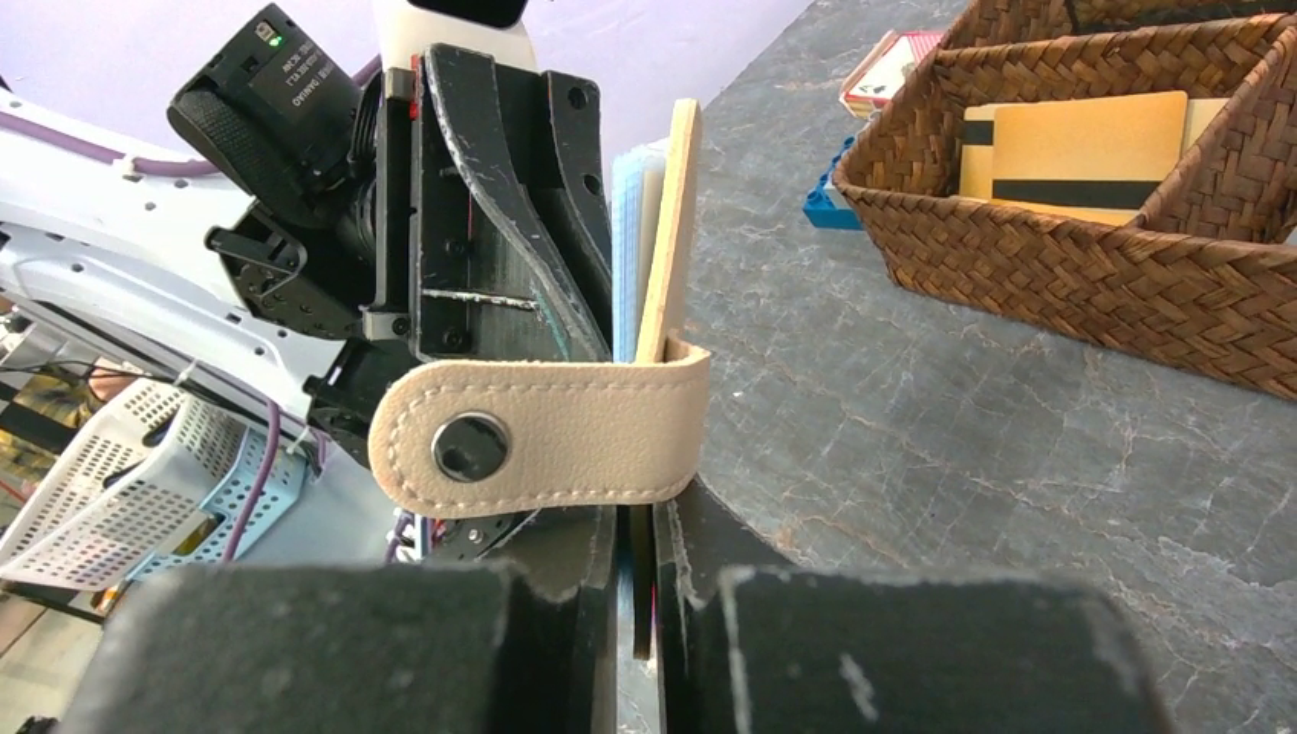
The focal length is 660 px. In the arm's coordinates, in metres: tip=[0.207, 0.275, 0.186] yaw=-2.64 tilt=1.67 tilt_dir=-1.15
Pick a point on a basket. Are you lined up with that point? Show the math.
Basket: at (1181, 298)
Spot straight below the gripper: (928, 683)
Offset right in the image: about 0.132 m
Offset up in the image: about 0.077 m
Image right, in the arm's axes = (cos(yaw), sin(yaw)) = (cos(-2.64), sin(-2.64)) = (-0.877, -0.481)
Image up, in the arm's axes = (-sin(yaw), cos(yaw)) = (0.481, -0.877)
Move = offset right * image right + offset up * image up = 0.132 * (-0.877, -0.481) + 0.077 * (0.481, -0.877) = (-0.079, -0.131) m
Target = tip + move = (0.207, 0.275) + (-0.079, -0.131) = (0.128, 0.144) m
Distance to move = sqrt((-0.079)^2 + (-0.131)^2) = 0.153 m
Lined up (within 0.02 m)? 0.153 >= 0.02, so no
